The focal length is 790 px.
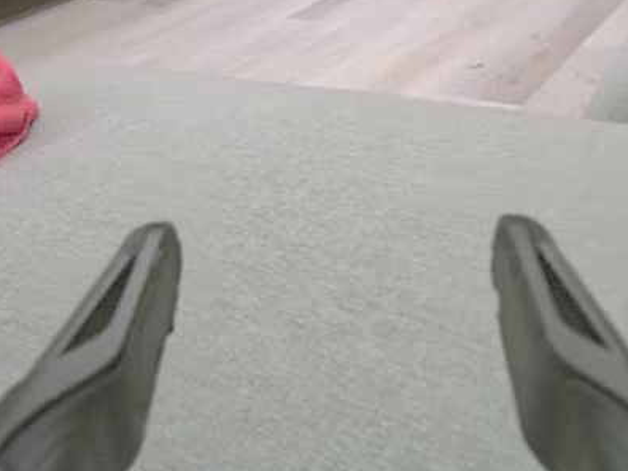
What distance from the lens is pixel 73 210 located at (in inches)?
15.32

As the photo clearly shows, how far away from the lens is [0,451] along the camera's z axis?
0.07 m

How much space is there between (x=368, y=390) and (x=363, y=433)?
0.02 m

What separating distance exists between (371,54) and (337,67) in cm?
9.1

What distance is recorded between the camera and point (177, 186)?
1.295 feet

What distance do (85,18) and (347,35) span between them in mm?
810

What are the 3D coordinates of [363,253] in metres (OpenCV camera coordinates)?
(0.020, 0.007, 0.320)

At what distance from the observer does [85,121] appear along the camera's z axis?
507 millimetres

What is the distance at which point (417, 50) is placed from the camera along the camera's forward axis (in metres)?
1.59

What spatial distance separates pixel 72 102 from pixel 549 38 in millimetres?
1243

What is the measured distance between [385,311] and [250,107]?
243 millimetres

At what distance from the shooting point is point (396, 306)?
0.29 meters

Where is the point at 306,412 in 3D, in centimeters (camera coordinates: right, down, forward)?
(-0.2, 5.6, 25.4)

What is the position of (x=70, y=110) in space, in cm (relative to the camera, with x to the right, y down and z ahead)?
(-16.5, -8.5, 52.9)

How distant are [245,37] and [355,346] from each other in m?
1.61

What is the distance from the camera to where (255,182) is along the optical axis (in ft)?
1.28

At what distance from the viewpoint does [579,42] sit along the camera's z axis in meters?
1.52

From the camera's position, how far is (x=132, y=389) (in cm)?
8.7
